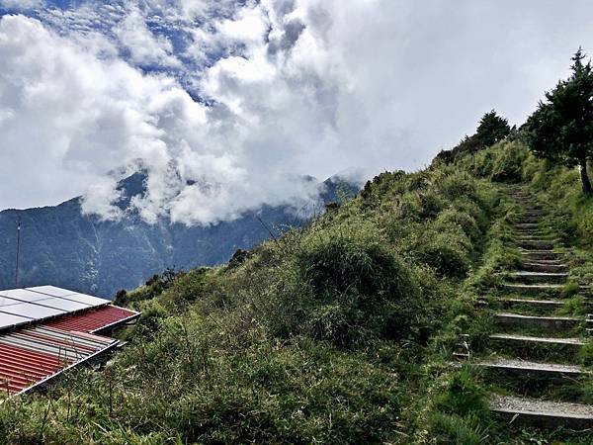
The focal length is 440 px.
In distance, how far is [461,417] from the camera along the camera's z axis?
13.8 feet

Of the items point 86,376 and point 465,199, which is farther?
point 465,199

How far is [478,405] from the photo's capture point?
4.40 metres

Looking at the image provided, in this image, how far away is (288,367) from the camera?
4.81 meters

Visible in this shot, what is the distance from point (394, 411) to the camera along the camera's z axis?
4570 millimetres

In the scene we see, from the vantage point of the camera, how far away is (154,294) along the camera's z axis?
26.0 meters

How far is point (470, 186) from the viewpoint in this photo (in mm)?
16875

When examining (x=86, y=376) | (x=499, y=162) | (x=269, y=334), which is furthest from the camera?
(x=499, y=162)

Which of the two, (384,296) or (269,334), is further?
(384,296)

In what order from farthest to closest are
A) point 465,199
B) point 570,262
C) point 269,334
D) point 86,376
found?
1. point 465,199
2. point 570,262
3. point 269,334
4. point 86,376

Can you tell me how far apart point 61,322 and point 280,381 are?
32.9 feet

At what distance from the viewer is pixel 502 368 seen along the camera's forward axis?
206 inches

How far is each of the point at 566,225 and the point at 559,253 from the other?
2.40m

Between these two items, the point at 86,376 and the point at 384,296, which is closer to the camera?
the point at 86,376

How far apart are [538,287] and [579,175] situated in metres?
8.58

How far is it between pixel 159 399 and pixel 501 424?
3.32 metres

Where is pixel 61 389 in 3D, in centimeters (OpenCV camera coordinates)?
(-234, 166, 434)

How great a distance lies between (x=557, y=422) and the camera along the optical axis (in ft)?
13.8

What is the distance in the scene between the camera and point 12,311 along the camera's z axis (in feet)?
36.7

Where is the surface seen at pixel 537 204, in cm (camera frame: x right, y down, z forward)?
(823, -63, 1488)

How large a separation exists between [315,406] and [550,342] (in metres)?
3.55

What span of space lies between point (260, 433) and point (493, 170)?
2147 centimetres

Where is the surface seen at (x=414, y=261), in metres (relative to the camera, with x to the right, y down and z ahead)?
(2.49, 0.82, 9.16)
